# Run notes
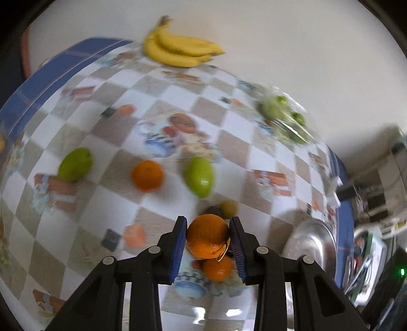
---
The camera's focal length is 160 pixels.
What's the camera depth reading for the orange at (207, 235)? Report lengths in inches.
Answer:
The camera sees the orange at (207, 235) at a depth of 4.2 inches.
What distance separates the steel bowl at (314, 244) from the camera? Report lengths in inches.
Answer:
The camera sees the steel bowl at (314, 244) at a depth of 10.3 inches.
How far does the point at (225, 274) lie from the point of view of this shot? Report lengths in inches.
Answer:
The distance from the camera to the point at (225, 274) comes out to 6.3 inches.
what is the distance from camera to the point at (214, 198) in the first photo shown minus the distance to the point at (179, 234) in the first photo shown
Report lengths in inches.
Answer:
Depth-wise, the point at (214, 198) in the first photo shown exceeds the point at (179, 234) in the first photo shown by 5.0 inches.
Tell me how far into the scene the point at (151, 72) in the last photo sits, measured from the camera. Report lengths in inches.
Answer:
The picture puts the point at (151, 72) in the last photo at a depth of 10.9 inches.
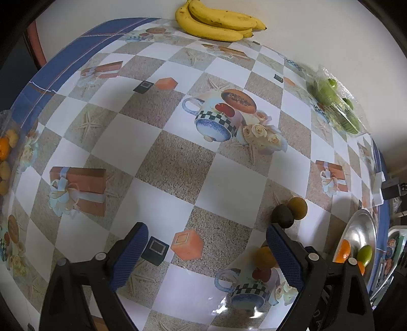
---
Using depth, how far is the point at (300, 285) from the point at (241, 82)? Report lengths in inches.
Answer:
Measured point to point, the point at (300, 285) and the point at (241, 82) are 10.0 inches apart.
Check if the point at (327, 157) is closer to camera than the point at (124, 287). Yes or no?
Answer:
no
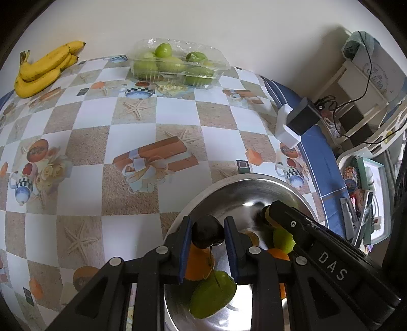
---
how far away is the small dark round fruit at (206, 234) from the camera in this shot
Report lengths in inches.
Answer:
Seen from the camera, the small dark round fruit at (206, 234) lies at a depth of 4.3 inches.
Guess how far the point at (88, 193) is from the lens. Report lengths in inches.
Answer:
The distance from the camera to the point at (88, 193) is 5.4 inches.
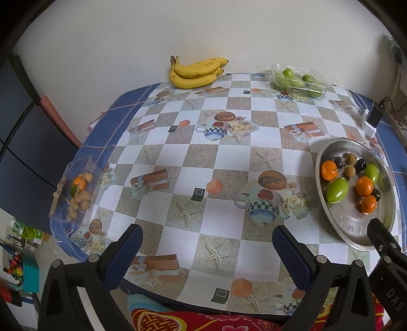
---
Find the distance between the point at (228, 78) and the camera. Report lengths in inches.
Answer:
The depth at the point at (228, 78) is 18.5 inches.
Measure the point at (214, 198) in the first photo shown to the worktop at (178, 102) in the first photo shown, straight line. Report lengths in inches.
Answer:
The vector from the point at (214, 198) in the first photo shown to the worktop at (178, 102) in the first photo shown has a length of 7.5 inches.
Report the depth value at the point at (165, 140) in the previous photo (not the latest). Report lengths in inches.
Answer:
In camera coordinates, the point at (165, 140) in the previous photo (not the latest) has a depth of 7.6 inches.
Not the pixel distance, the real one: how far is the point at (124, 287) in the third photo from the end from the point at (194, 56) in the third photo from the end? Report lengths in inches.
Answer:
The Euclidean distance from the point at (124, 287) in the third photo from the end to the point at (194, 56) in the third photo from the end measures 13.2 inches.
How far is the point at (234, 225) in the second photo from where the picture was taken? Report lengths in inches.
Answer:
Relative to the camera, the point at (234, 225) in the second photo sits at a depth of 5.9 inches.
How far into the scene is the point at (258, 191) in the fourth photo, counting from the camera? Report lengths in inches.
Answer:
In camera coordinates, the point at (258, 191) in the fourth photo has a depth of 9.9 inches.
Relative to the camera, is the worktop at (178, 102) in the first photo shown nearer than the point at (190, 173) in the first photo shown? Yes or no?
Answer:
no
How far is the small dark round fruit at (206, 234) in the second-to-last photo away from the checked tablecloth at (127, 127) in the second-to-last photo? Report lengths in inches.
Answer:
The vector from the small dark round fruit at (206, 234) in the second-to-last photo to the checked tablecloth at (127, 127) in the second-to-last photo has a length of 6.7 inches.
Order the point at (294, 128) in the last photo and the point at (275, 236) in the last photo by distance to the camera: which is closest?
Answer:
Between the point at (294, 128) in the last photo and the point at (275, 236) in the last photo, the lens is nearest to the point at (275, 236) in the last photo.
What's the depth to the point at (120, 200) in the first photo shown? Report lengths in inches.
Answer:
The camera sees the point at (120, 200) in the first photo shown at a depth of 6.9 inches.
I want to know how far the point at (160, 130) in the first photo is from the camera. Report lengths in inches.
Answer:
The point at (160, 130) in the first photo sits 9.1 inches from the camera.
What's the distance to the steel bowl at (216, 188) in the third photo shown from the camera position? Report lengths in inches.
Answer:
Relative to the camera, the steel bowl at (216, 188) in the third photo shown sits at a depth of 6.0 inches.
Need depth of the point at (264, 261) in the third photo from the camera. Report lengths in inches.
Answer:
The depth of the point at (264, 261) in the third photo is 2.7 inches.
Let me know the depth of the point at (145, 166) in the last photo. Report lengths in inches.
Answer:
The point at (145, 166) in the last photo has a depth from the camera of 13.2 inches.
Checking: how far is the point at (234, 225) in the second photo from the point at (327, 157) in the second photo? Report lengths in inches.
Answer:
The straight-line distance between the point at (234, 225) in the second photo and the point at (327, 157) in the second photo is 7.8 inches.
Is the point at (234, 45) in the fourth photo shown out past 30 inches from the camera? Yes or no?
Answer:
no
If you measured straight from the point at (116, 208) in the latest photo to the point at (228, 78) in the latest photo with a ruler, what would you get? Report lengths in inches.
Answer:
The point at (228, 78) in the latest photo lies at a distance from the point at (116, 208) in the latest photo of about 21.0 inches.
